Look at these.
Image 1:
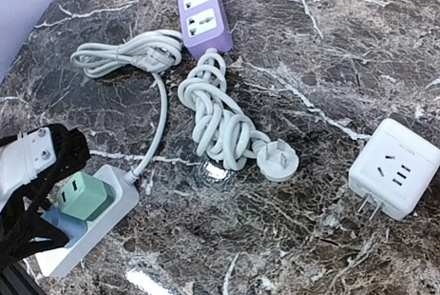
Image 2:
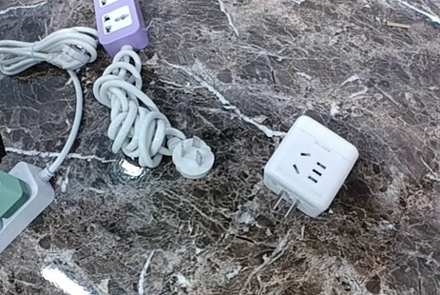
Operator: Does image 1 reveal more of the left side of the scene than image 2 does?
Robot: yes
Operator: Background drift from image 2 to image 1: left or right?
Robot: right
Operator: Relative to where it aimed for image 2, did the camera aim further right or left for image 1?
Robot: left
